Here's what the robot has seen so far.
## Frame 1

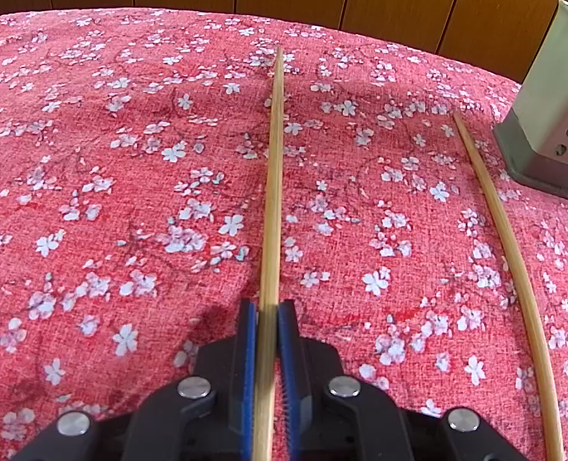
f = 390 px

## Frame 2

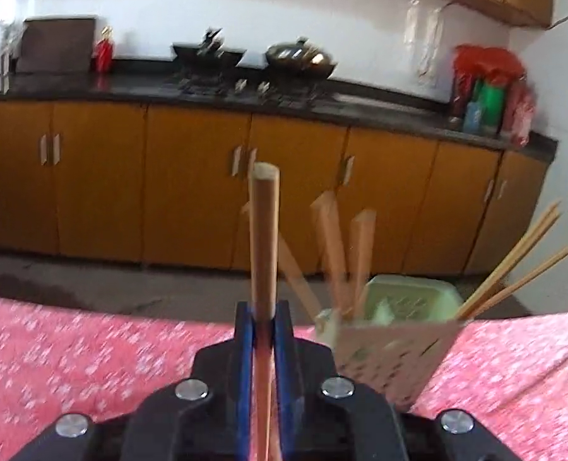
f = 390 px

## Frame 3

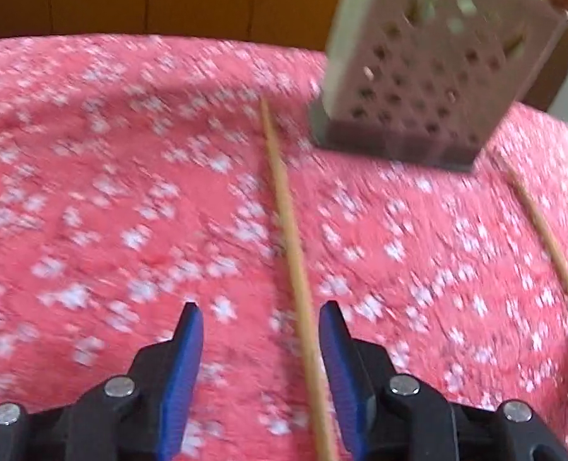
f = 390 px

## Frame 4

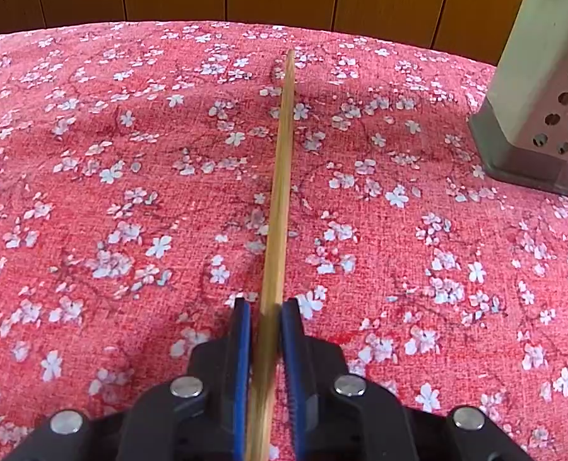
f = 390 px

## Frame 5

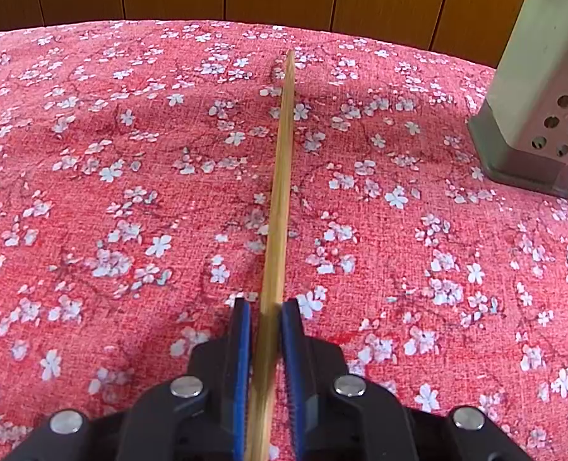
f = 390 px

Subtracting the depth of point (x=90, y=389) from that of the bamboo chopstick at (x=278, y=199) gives 49 millimetres.
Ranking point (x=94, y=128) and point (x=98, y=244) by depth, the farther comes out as point (x=94, y=128).
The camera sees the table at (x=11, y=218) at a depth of 139 millimetres.
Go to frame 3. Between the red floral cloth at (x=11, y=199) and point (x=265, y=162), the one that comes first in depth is the red floral cloth at (x=11, y=199).
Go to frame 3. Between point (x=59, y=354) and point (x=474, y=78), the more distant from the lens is point (x=474, y=78).
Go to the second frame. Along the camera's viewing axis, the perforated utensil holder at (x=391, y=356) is 321 millimetres out.
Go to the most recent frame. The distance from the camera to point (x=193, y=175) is 165 millimetres.
